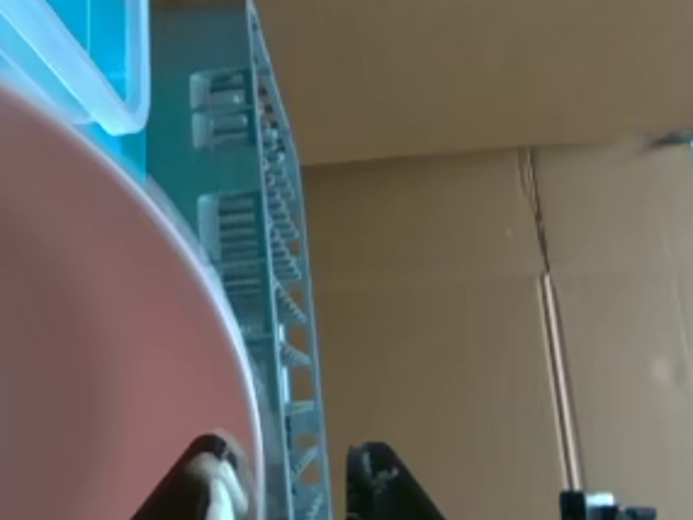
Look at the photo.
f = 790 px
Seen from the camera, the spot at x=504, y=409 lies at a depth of 1.28 metres.
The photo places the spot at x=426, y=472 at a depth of 1.26 metres.
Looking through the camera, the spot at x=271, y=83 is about 0.78 metres away.
